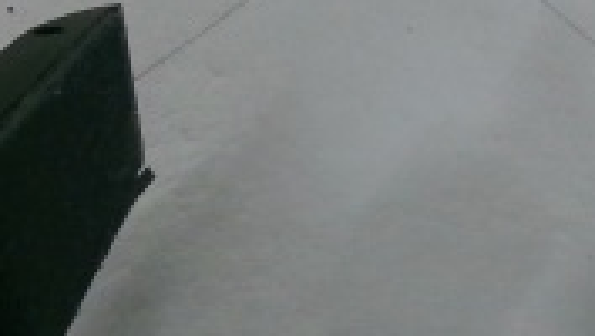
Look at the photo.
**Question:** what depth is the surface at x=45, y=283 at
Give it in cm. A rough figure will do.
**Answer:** It's roughly 8 cm from the lens.

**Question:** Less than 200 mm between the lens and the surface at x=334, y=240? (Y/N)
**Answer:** Y.

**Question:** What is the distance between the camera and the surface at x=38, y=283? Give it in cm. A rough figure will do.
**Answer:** I'd say 8 cm.

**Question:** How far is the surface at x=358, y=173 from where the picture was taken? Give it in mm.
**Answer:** Around 120 mm.

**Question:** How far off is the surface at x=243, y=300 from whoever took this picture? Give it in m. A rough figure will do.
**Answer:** The surface at x=243, y=300 sits about 0.11 m away.

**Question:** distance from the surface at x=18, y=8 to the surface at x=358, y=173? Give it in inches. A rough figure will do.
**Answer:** It's about 3 in.

